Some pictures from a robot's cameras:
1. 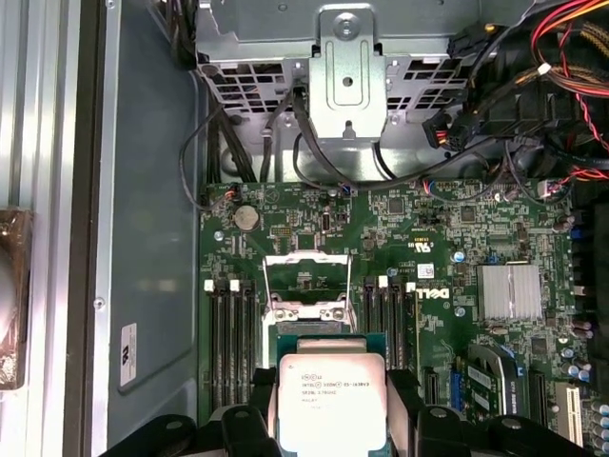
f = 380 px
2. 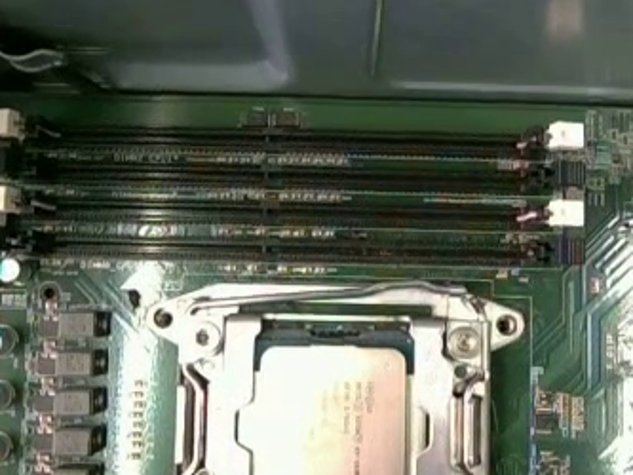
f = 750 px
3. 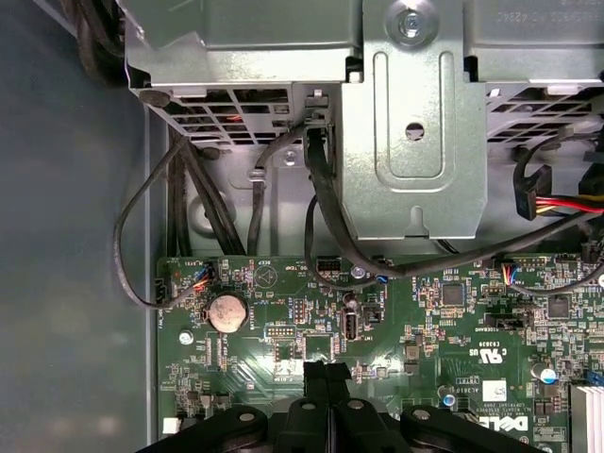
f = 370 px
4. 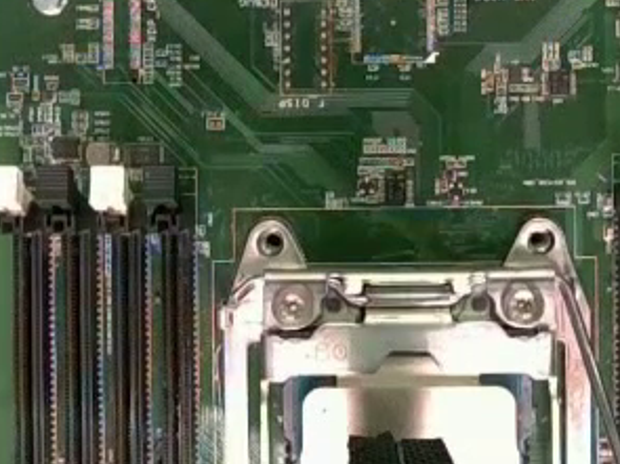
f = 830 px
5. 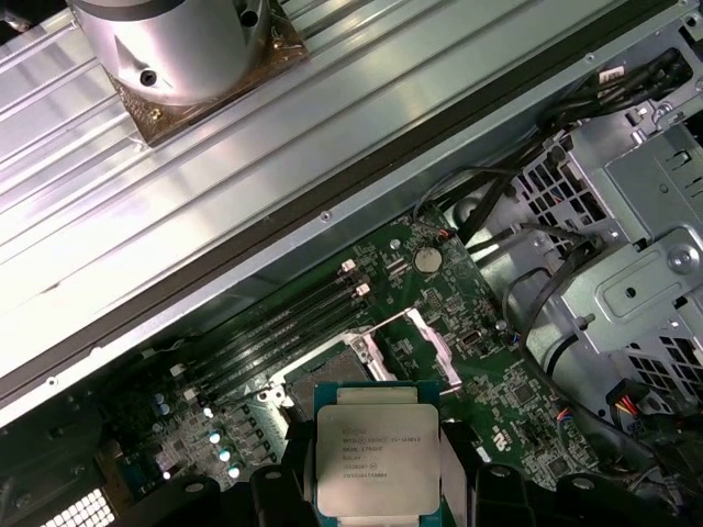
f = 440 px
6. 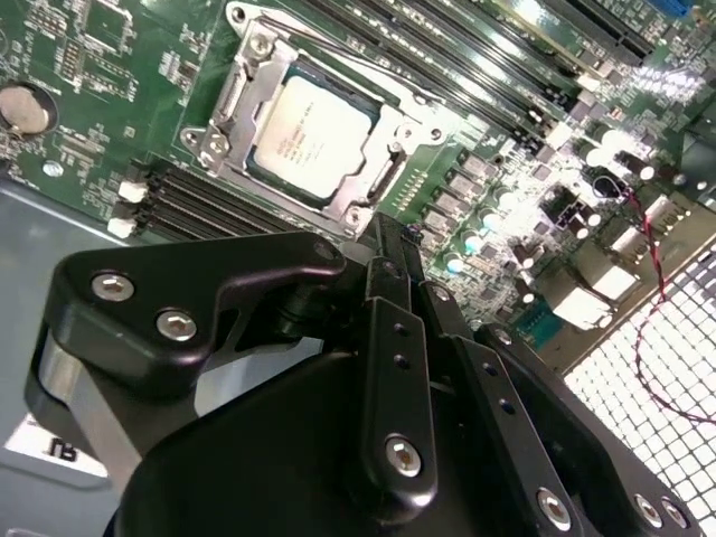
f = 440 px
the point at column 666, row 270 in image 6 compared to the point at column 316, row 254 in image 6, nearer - the point at column 316, row 254 in image 6
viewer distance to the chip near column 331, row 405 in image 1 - 14.4 centimeters
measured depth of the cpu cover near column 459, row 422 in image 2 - 19.6 centimeters
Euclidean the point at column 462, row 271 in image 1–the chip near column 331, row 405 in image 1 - 19.8 centimeters
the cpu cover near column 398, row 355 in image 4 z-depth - 16.9 centimeters
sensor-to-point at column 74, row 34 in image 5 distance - 38.3 centimeters
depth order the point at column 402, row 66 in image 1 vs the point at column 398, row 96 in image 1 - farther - the point at column 398, row 96 in image 1
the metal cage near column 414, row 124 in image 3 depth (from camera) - 12.4 centimeters
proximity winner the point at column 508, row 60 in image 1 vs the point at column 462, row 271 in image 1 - the point at column 508, row 60 in image 1
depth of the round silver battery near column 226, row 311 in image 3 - 19.8 centimeters
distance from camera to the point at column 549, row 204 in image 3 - 16.7 centimeters
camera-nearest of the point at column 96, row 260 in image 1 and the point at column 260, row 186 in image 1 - the point at column 96, row 260 in image 1
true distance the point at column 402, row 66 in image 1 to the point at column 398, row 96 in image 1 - 4.4 centimeters
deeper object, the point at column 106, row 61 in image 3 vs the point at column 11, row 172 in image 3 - the point at column 106, row 61 in image 3
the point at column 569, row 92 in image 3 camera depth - 13.2 centimeters
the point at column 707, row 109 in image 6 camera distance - 19.0 centimeters
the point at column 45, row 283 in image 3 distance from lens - 12.2 centimeters
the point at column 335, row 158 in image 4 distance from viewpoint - 17.3 centimeters
